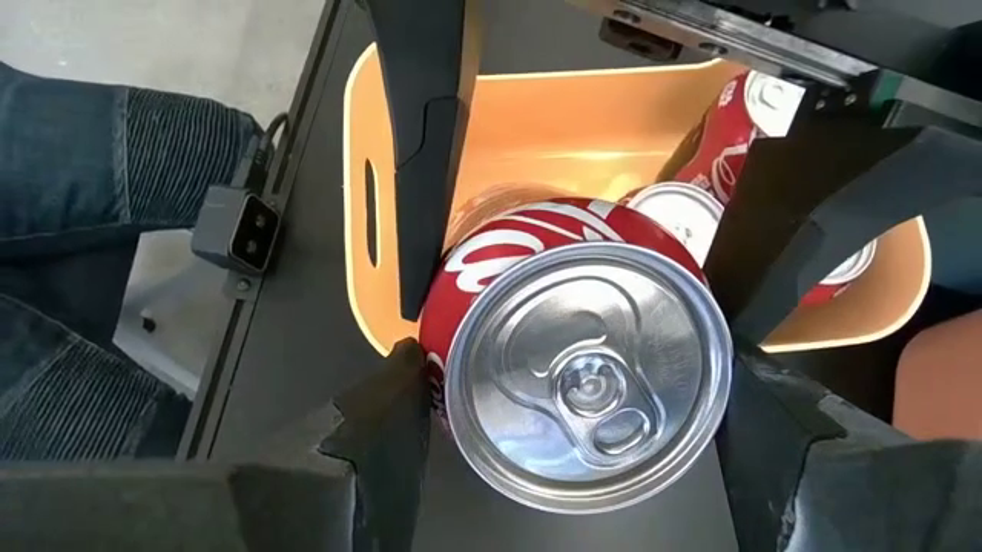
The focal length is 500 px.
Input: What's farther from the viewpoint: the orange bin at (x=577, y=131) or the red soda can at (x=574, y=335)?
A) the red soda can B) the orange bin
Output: B
